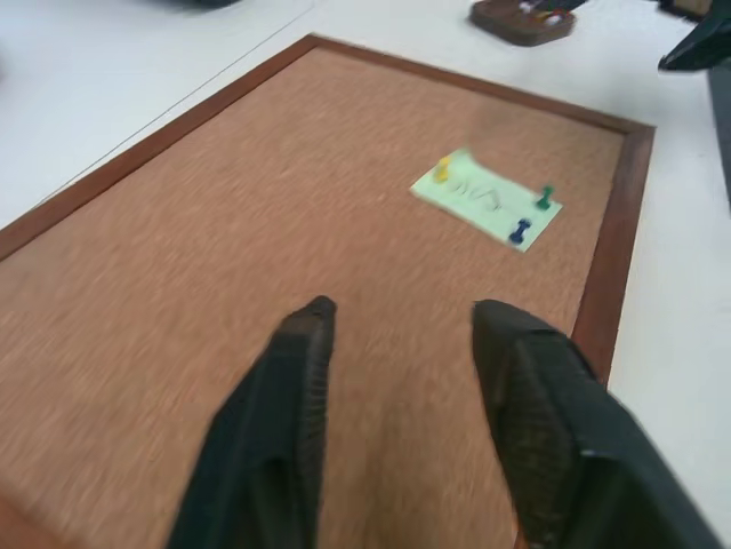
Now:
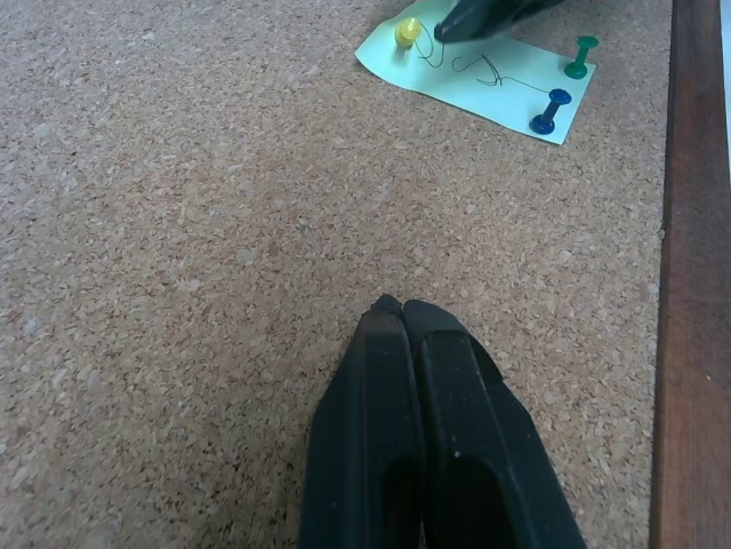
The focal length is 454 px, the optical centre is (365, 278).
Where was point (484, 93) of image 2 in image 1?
[485, 215]
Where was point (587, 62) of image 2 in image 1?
[550, 200]
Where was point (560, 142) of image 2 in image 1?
[525, 249]
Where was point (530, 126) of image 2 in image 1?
[508, 238]
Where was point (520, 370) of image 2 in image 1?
hidden
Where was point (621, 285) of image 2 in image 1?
hidden
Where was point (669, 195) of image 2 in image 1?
[588, 284]
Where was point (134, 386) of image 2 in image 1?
hidden
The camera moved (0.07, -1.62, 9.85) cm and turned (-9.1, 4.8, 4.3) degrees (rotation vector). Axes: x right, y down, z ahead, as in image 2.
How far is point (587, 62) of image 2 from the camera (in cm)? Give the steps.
Same point in image 1: (550, 200)
Lens distortion: small
Without the rotation = (550, 200) rotated by (9.1, -4.8, -4.3) degrees = (505, 114)
Disparity in x = 505 − 587 = -82 px
Pixels from centre = 505 − 365 = 140 px
Depth = (focal length × move right − pixels from centre × move ahead) / disparity = (454 × 0.07 − 140 × 9.85) / (-82) = (31.78 − 1379) / (-82) = -1347.22 / (-82) = 16.4 cm
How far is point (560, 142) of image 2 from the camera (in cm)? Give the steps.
Same point in image 1: (525, 249)
Lens distortion: small
Without the rotation = (525, 249) rotated by (9.1, -4.8, -4.3) degrees = (481, 166)
Disparity in x = 481 − 560 = -79 px
Pixels from centre = 481 − 365 = 116 px
Depth = (focal length × move right − pixels from centre × move ahead) / disparity = (454 × 0.07 − 116 × 9.85) / (-79) = (31.78 − 1142.6) / (-79) = -1110.82 / (-79) = 14.1 cm
